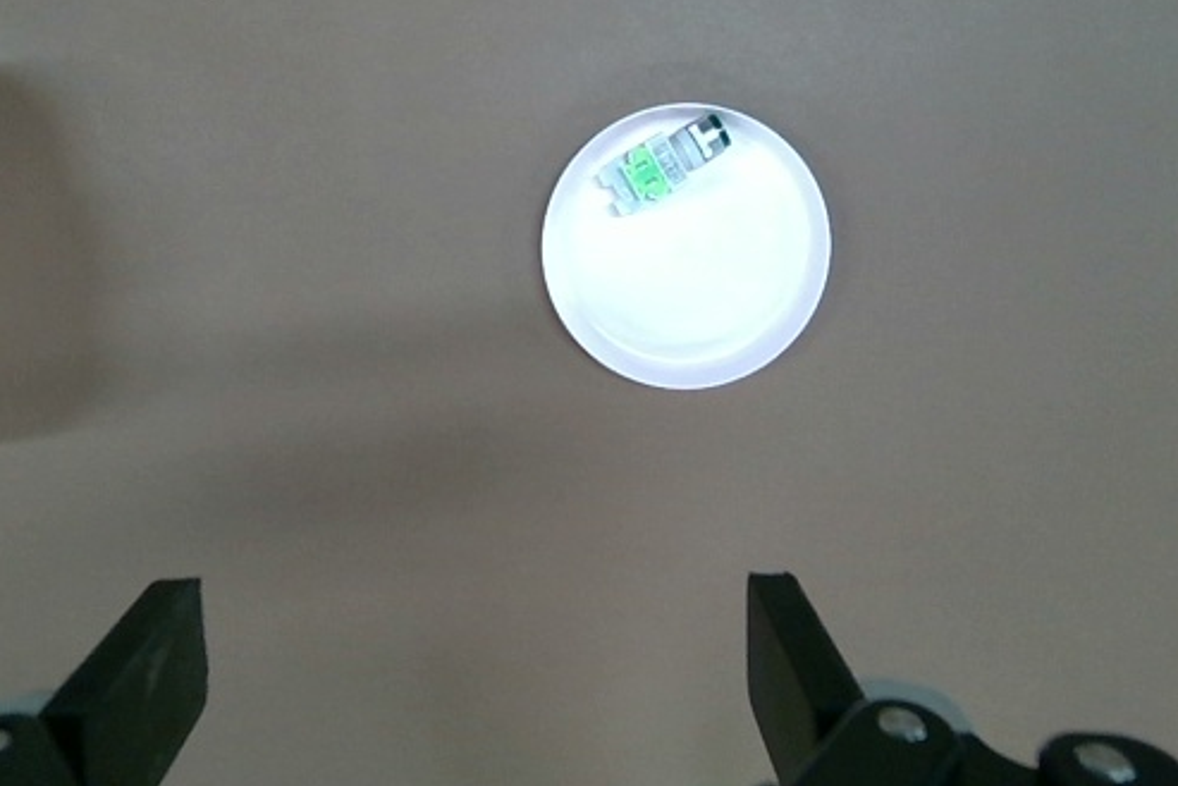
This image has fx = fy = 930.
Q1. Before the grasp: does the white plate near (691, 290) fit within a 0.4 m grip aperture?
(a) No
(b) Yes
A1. b

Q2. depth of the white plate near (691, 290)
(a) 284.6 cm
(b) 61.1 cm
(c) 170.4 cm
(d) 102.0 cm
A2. b

